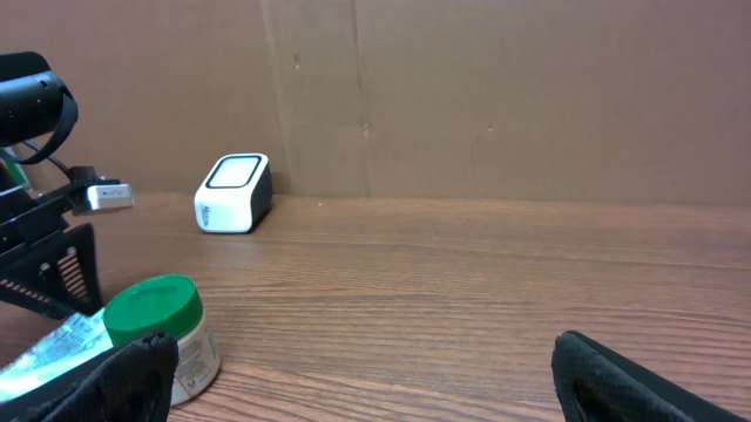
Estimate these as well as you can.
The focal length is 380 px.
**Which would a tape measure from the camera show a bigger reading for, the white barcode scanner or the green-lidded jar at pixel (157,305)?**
The white barcode scanner

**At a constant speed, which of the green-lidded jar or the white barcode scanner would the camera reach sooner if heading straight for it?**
The green-lidded jar

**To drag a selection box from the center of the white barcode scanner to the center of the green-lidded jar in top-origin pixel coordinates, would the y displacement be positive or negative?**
Positive

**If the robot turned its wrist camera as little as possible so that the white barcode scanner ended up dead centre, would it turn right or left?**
Left

